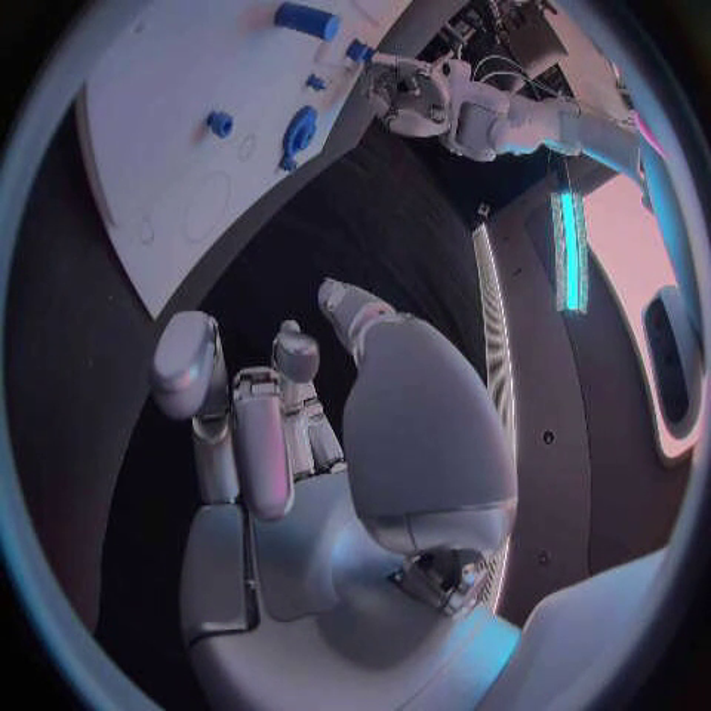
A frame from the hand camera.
- checking depth order, the surface at [296, 181] or the surface at [240, 157] nearer the camera? Tell me briefly.
- Should be the surface at [240, 157].
- checking depth order, the surface at [227, 194] or the surface at [205, 163] nearer the camera? Tell me briefly.
- Should be the surface at [205, 163].
- checking depth order, the surface at [273, 139] or the surface at [498, 202] nearer the camera? Tell me briefly.
- Should be the surface at [273, 139].
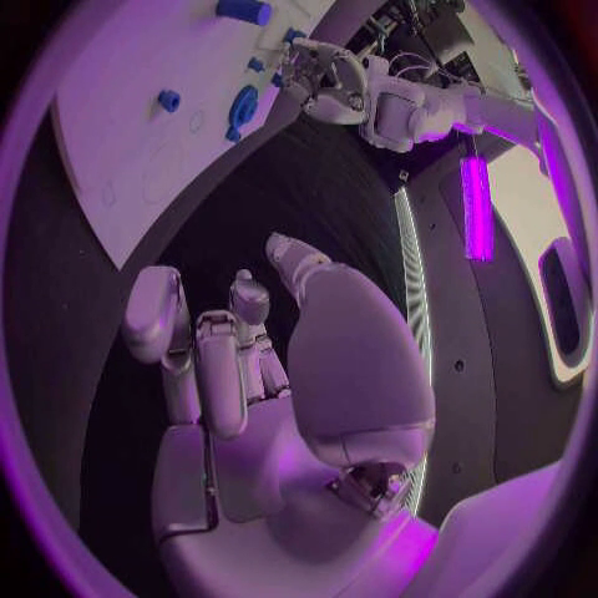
- checking depth order, the surface at [188, 183] or the surface at [406, 202] nearer the camera? Tell me briefly.
- Should be the surface at [188, 183].
- checking depth order, the surface at [173, 152] or the surface at [216, 148] nearer the camera? Tell me briefly.
- Should be the surface at [173, 152].
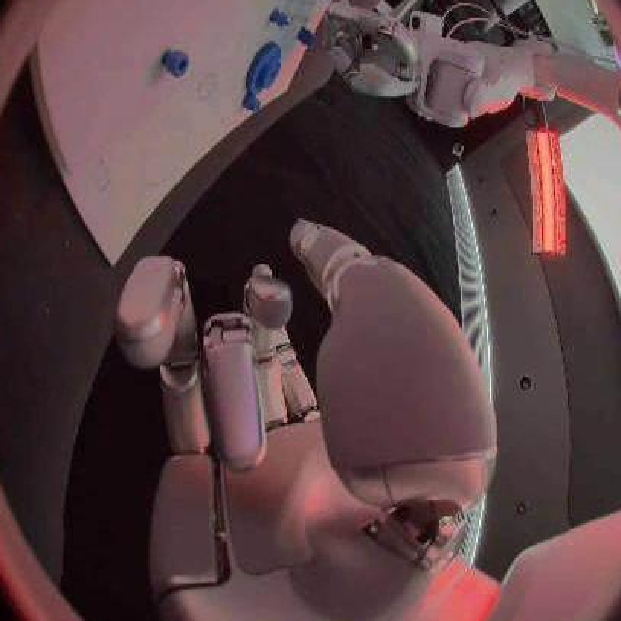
- checking depth order, the surface at [321, 69] or the surface at [148, 228] nearer the camera? Tell me briefly.
- Should be the surface at [148, 228].
- checking depth order, the surface at [164, 154] or the surface at [270, 112] nearer the camera? Tell me briefly.
- Should be the surface at [164, 154].
